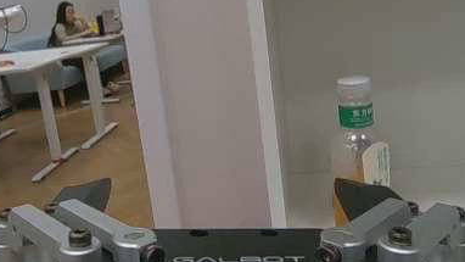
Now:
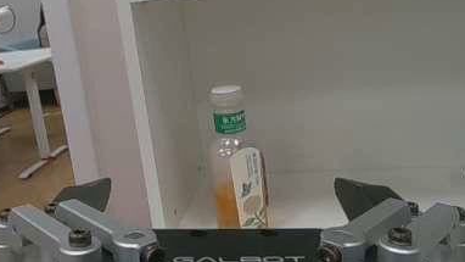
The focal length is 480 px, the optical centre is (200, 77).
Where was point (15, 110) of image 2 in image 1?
[17, 112]
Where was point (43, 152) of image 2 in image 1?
[54, 154]
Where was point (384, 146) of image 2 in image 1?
out of view
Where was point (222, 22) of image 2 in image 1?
[316, 13]
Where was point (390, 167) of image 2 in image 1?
out of view
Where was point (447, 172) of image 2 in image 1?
out of view
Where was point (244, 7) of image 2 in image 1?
out of view
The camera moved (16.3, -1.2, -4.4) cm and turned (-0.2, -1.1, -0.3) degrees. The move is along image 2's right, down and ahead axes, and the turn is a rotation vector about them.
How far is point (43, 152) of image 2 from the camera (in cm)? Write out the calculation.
In image 1: (54, 154)
Lens distortion: small
Corrected for the turn = (54, 154) rotated by (0.2, 1.1, 0.3) degrees = (64, 151)
Parallax in x = 64 − 43 = 21 px
Pixels from centre = 64 − 200 = -136 px
Depth = (focal length × move right − pixels from centre × move ahead) / parallax = (480 × 16.3 − (-136) × (-4.4)) / 21 = (7824 − 598.4) / 21 = 7225.6 / 21 = 344.1 cm
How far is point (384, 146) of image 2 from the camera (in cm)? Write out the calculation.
In image 1: out of view, so can't triangulate
Depth by eye ≈ 78.6 cm
